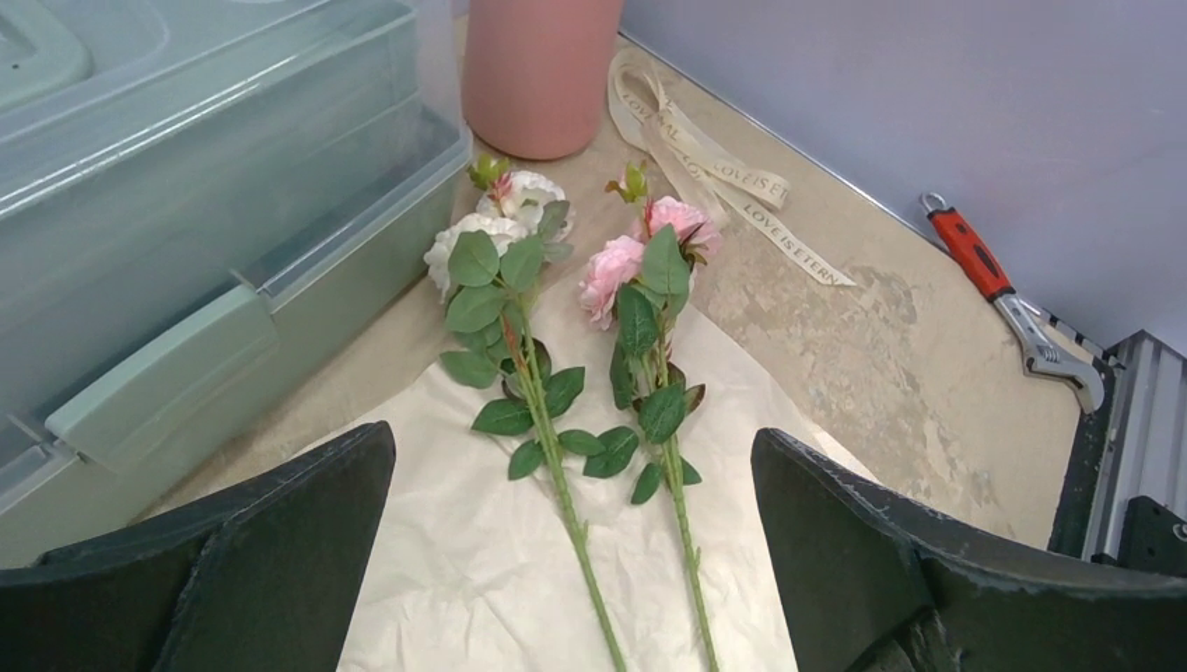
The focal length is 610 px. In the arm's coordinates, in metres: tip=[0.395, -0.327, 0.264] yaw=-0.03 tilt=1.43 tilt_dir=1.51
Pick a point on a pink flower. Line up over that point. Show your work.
Pink flower: pixel (616, 265)
Where the gripper would land: (508, 609)
Offset right in the picture: about 0.054 m
Offset up in the picture: about 0.216 m
Picture right, in the arm's axes = (cos(yaw), sin(yaw)) = (cos(-0.03), sin(-0.03)) = (1.000, -0.030)
Picture up, in the arm's axes = (-sin(yaw), cos(yaw)) = (0.030, 1.000)
Move = offset right * picture right + offset up * picture up = 0.054 * (1.000, -0.030) + 0.216 * (0.030, 1.000) = (0.060, 0.214) m
Goal = tip + move = (0.395, -0.327) + (0.060, 0.214) = (0.455, -0.113) m
Length of the move = sqrt(0.060^2 + 0.214^2) = 0.222 m
Lined up before moving (within 0.02 m)? 0.222 >= 0.02, so no
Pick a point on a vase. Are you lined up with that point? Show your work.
Vase: pixel (542, 45)
Where the gripper would land: (508, 609)
Offset right in the picture: about -0.014 m, ignoring height (the point only appears right of the landing spot because of the viewpoint)
Offset up in the picture: about 0.362 m
Picture right, in the arm's axes = (cos(yaw), sin(yaw)) = (cos(-0.03), sin(-0.03)) = (1.000, -0.030)
Picture up, in the arm's axes = (-sin(yaw), cos(yaw)) = (0.030, 1.000)
Move = offset right * picture right + offset up * picture up = -0.014 * (1.000, -0.030) + 0.362 * (0.030, 1.000) = (-0.003, 0.362) m
Goal = tip + move = (0.395, -0.327) + (-0.003, 0.362) = (0.392, 0.035) m
Length of the move = sqrt((-0.003)^2 + 0.362^2) = 0.362 m
Lined up (within 0.02 m)? 0.362 >= 0.02, so no
